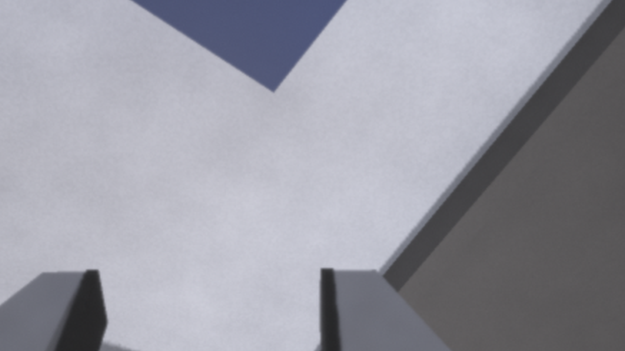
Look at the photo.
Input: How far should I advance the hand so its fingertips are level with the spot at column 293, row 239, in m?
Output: The spot at column 293, row 239 is 0.079 m ahead.
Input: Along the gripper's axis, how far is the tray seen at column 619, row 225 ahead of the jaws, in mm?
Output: Roughly 78 mm.
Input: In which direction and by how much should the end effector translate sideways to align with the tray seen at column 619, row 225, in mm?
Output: 94 mm to the right to line up with the tray seen at column 619, row 225.
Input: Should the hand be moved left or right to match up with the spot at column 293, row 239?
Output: From what I can see, right.
